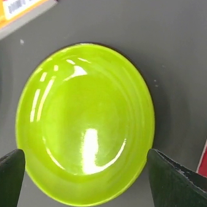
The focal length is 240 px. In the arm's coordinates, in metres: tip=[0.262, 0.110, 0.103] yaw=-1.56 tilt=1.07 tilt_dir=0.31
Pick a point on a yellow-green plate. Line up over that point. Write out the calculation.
Yellow-green plate: at (86, 122)
Spot straight below the gripper: (126, 152)
Offset right in the picture ≈ -0.045 m
Offset up in the picture ≈ 0.029 m
Picture right, in the arm's axes = (cos(yaw), sin(yaw)) = (cos(-1.56), sin(-1.56)) = (0.011, -1.000)
Picture up, in the arm's axes = (-sin(yaw), cos(yaw)) = (1.000, 0.011)
Move = offset right × picture right + offset up × picture up = -0.045 × (0.011, -1.000) + 0.029 × (1.000, 0.011) = (0.029, 0.045) m
Target = tip + move = (0.262, 0.110) + (0.029, 0.045) = (0.291, 0.155) m
Length of the move = √(0.029² + 0.045²) = 0.054 m
Lined up to begin with (within 0.02 m)? 0.054 ≥ 0.02, so no
